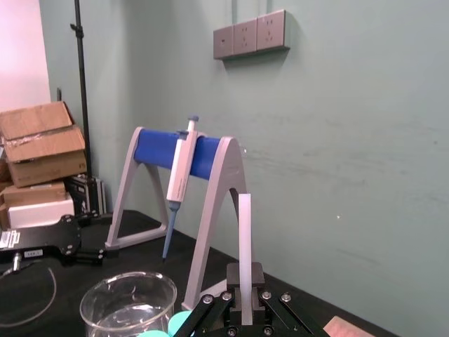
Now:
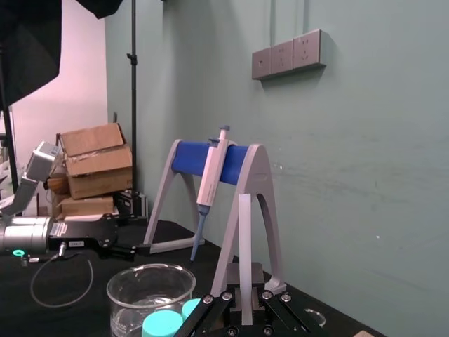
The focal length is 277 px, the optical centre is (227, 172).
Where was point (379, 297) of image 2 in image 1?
[338, 271]
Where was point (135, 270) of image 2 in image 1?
[108, 282]
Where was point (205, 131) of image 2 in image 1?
[165, 112]
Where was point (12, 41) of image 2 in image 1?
out of view
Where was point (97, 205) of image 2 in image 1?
[47, 193]
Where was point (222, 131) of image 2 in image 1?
[191, 122]
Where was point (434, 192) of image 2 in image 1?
[389, 175]
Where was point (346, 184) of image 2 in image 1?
[309, 167]
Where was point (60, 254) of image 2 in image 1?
[15, 268]
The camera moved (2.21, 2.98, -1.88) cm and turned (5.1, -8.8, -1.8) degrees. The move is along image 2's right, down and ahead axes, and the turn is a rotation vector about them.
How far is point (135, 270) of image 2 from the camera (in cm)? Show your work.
Same point in image 1: (108, 282)
Lens distortion: small
With the camera's turn undone = (108, 282) rotated by (-5.1, 8.8, 1.8) degrees = (148, 302)
Disparity in y = 302 - 270 = 32 px
Pixels from centre = 302 - 172 = 130 px
Depth = (focal length · move down - pixels from centre · move ahead) / disparity = (277 · 2.98 - 130 · (-1.88)) / 32 = (825.46 - (-244.4)) / 32 = 1069.86 / 32 = 33.4 cm
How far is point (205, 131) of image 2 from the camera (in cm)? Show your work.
Same point in image 1: (165, 112)
Lens distortion: small
With the camera's turn undone = (165, 112) rotated by (-5.1, 8.8, 1.8) degrees = (211, 137)
Disparity in x = 211 - 205 = 6 px, too small to triangulate
Depth ≈ 123.1 cm
